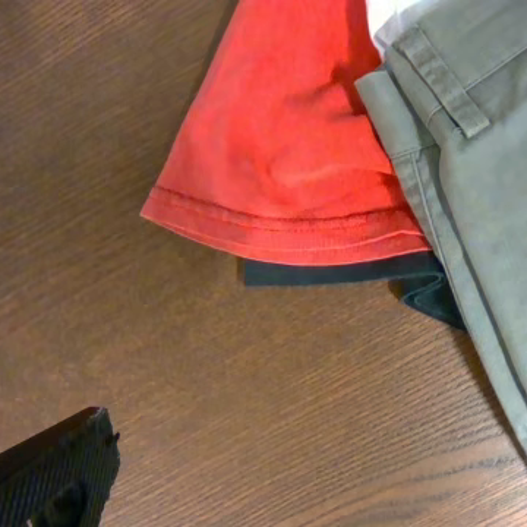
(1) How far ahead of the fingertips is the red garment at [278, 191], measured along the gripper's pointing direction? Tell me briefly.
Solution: 14.0 cm.
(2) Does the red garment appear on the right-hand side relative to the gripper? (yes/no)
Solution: No
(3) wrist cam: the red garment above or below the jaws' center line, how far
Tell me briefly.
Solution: Should be 1.0 cm up.
